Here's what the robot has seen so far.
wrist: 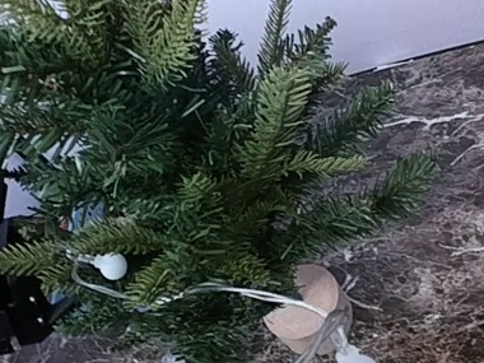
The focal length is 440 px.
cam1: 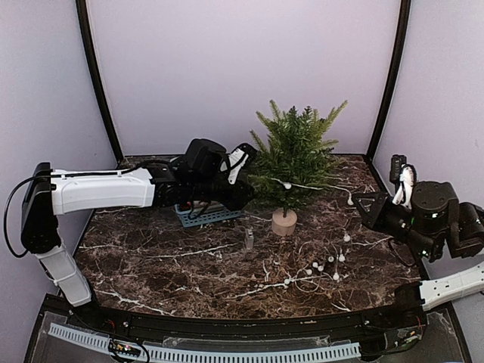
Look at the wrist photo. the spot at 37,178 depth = 8.3 inches
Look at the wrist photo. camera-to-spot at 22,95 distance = 6.8 inches
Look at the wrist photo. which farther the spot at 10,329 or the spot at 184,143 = The spot at 10,329
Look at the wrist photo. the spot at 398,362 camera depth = 13.8 inches
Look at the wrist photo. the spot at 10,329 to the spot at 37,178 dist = 5.2 inches
